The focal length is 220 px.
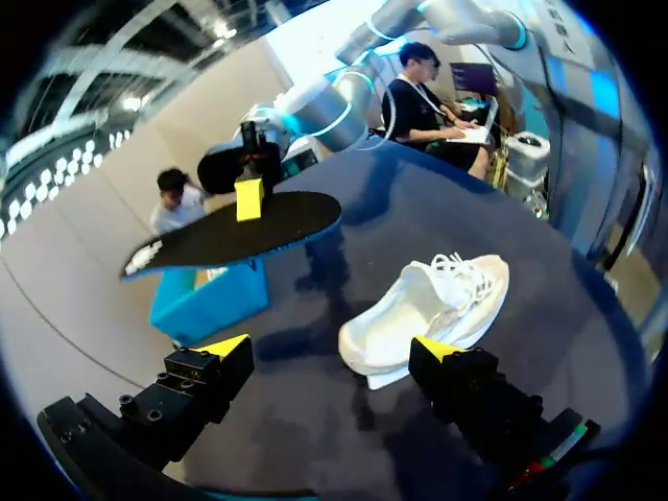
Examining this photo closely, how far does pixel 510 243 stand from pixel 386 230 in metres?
0.287

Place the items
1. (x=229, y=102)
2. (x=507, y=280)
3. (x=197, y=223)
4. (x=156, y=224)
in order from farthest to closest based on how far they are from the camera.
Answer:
(x=229, y=102) → (x=156, y=224) → (x=507, y=280) → (x=197, y=223)

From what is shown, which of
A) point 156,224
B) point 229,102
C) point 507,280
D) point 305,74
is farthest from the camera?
point 229,102

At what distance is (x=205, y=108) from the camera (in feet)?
5.370

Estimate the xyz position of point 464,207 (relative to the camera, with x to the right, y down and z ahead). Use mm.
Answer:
(316, -115, 449)

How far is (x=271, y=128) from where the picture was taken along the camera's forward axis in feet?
0.938

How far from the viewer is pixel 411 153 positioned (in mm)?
718

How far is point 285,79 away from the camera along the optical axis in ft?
5.224

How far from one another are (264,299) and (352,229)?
272 mm

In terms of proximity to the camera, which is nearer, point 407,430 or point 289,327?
point 407,430

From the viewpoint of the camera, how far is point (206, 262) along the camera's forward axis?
0.470 ft

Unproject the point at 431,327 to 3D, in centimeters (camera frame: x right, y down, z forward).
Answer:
(10.9, 7.8, 21.5)

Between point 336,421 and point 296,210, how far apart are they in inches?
11.86

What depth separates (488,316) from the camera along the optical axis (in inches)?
9.76

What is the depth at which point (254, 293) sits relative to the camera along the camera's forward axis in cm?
44.8

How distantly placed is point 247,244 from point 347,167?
29.85 inches

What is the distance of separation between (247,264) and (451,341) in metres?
0.434

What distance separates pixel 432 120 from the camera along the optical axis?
115.6 cm

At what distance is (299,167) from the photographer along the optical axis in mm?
1731

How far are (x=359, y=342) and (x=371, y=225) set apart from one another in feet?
1.133

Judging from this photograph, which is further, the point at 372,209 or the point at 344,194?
the point at 344,194

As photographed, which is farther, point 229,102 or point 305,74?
point 229,102

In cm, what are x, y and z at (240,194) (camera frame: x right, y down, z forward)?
(-8.3, -5.5, 18.3)
